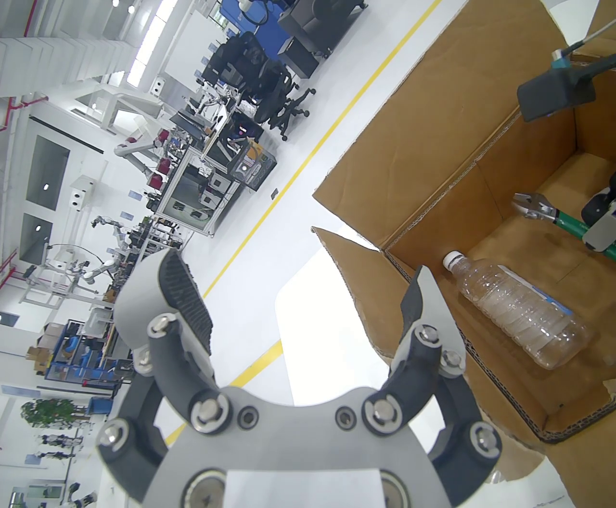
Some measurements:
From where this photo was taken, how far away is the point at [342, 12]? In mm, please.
2564
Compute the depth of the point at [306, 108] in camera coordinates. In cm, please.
275
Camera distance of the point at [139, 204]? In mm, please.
5811
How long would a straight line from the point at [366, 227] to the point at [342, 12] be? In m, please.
3.68
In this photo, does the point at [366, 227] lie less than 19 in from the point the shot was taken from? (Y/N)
Y
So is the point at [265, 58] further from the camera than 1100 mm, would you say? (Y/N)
Y
